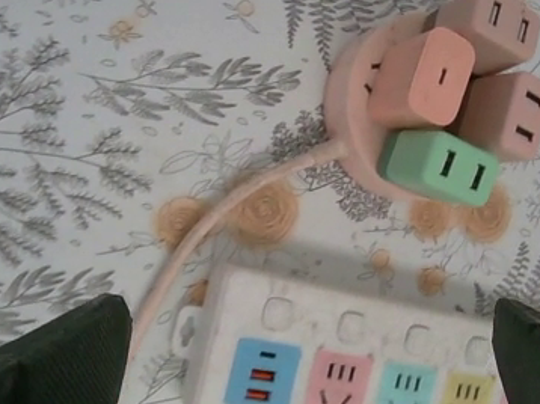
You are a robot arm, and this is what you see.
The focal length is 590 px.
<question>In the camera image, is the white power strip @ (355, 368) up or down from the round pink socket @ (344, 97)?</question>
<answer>down</answer>
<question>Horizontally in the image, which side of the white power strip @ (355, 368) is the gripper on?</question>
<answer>left</answer>
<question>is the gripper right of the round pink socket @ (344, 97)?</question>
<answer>no</answer>
